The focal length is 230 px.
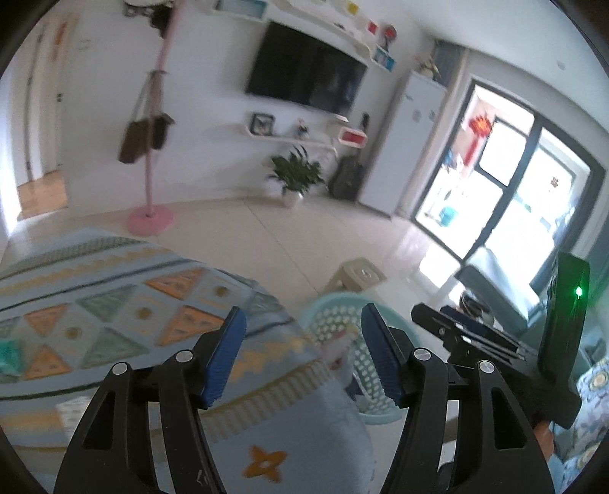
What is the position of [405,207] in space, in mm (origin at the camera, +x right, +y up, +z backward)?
(1298, 568, -2783)

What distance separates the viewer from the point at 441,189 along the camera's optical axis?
10.183 ft

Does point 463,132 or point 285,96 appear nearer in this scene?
point 285,96

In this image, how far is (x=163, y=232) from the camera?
1.33 metres

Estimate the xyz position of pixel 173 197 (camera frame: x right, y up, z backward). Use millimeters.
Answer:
(-1015, 424, -1573)

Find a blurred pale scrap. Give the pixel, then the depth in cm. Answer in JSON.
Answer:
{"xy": [339, 350], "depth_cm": 45.0}

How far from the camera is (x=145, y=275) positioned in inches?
9.36

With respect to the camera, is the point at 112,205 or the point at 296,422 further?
the point at 112,205

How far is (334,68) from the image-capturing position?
151.9cm

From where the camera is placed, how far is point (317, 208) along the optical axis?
222.3 centimetres

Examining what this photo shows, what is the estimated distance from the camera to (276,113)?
5.325ft

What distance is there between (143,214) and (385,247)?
203.7cm

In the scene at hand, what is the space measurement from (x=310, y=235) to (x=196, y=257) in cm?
89.2

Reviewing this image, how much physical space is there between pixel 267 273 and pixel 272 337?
114.0 cm

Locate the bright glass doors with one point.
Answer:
(506,182)

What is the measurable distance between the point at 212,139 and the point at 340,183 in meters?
1.43

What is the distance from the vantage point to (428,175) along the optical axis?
248.3 cm

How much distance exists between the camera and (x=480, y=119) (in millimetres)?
2624

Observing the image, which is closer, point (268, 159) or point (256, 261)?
point (256, 261)
